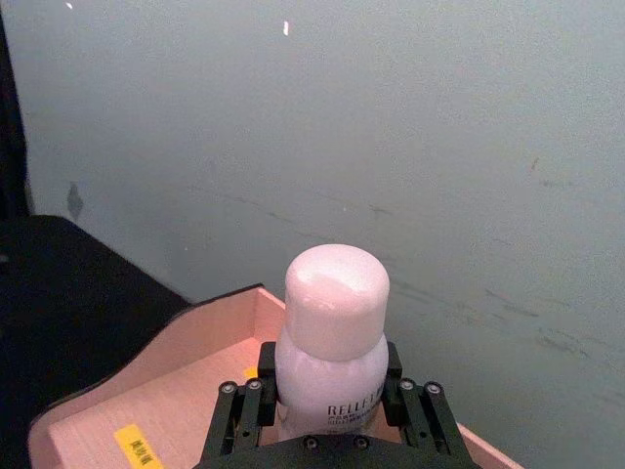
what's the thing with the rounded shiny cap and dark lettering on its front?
a bottle
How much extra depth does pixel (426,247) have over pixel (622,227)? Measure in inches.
3 in
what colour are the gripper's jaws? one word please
black
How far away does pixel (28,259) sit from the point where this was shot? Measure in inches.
24 in
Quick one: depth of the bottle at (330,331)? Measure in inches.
5 in
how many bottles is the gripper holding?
just one
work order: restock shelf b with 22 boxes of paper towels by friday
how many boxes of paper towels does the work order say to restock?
the work order says to restock 22 boxes.
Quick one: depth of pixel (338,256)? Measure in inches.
5 in
